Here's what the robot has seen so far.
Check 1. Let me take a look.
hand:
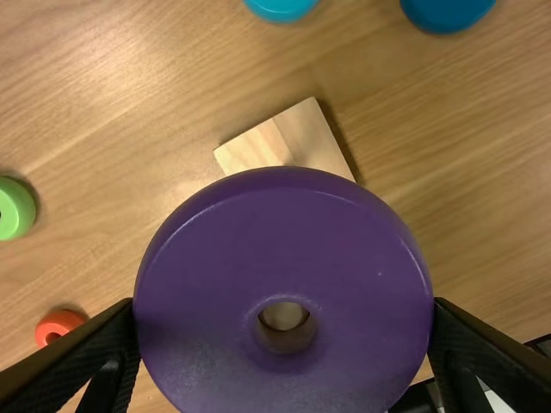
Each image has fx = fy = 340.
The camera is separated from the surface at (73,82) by 25 cm.
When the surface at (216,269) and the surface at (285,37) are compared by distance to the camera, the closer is the surface at (216,269).
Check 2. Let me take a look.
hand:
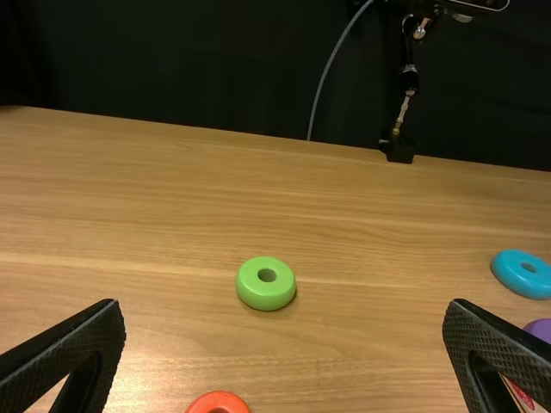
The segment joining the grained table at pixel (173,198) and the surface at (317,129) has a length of 36 cm.
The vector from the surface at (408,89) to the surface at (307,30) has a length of 20 cm.
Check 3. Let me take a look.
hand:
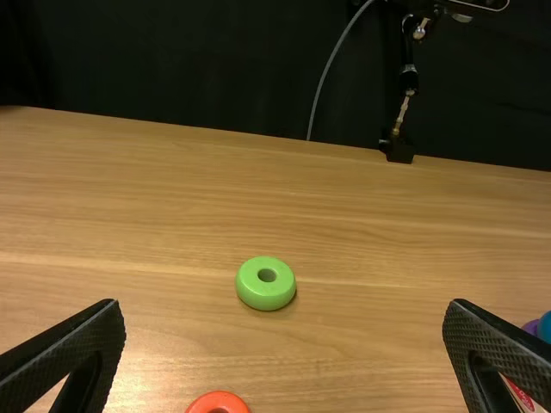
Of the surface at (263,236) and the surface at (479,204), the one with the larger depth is the surface at (479,204).
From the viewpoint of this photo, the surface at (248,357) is 24 cm away.
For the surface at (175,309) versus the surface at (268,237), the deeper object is the surface at (268,237).
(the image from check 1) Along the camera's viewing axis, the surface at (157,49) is 25 cm out.
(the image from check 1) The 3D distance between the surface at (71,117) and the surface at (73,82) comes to 3 cm.
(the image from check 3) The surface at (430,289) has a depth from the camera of 33 cm.
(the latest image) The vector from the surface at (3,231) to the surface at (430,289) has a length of 42 cm.
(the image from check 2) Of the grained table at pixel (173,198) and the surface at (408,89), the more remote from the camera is the surface at (408,89).
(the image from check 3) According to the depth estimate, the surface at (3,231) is 31 cm from the camera.
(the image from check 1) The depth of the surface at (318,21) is 24 cm.
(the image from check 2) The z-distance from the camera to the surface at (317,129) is 67 cm.
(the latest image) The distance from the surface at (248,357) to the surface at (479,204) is 43 cm.
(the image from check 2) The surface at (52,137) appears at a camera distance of 48 cm.
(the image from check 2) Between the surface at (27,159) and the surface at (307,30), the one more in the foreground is the surface at (27,159).
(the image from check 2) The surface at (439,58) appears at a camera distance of 63 cm.
